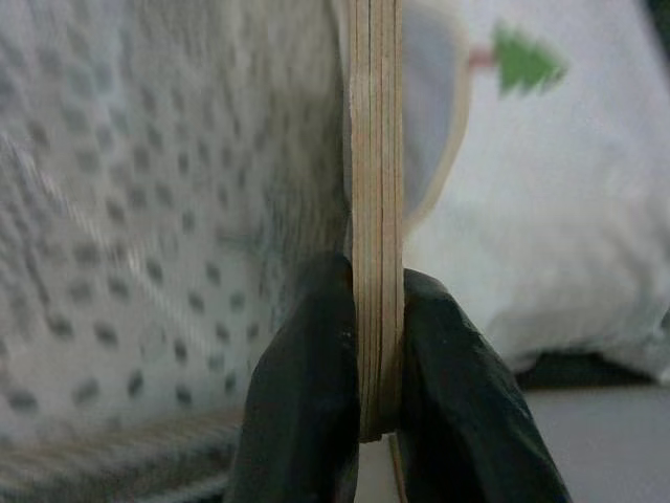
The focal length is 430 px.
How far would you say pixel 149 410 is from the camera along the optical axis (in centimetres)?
15.1

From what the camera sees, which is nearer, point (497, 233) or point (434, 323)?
point (434, 323)

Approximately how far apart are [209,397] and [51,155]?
0.345ft

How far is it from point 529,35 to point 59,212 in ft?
0.812

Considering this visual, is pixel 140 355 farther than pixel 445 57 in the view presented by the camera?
No

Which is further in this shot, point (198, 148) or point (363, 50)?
point (198, 148)

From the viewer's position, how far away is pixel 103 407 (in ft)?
0.464

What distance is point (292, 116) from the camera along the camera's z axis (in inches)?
10.03

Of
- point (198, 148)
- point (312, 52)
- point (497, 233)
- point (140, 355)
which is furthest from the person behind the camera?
point (312, 52)

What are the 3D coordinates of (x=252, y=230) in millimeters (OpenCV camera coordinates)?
(-40, -9, 207)

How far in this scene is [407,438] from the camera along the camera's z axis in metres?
0.071

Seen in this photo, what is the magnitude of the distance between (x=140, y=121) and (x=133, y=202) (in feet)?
0.120

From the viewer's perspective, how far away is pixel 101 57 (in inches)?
6.74

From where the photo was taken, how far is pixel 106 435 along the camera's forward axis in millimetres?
140

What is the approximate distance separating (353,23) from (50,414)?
0.139 meters

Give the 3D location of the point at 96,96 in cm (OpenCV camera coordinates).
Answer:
(-9.2, -5.8, 16.5)

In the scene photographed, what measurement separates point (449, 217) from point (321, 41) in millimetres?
166

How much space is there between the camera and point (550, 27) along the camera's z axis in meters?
0.243

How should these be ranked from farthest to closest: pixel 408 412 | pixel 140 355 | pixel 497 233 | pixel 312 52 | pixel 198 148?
pixel 312 52, pixel 497 233, pixel 198 148, pixel 140 355, pixel 408 412

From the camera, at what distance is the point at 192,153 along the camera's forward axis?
191mm

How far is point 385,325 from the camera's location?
0.245 ft

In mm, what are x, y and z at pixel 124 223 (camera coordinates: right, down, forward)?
(-80, -9, 161)

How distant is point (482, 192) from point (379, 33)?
0.161 metres
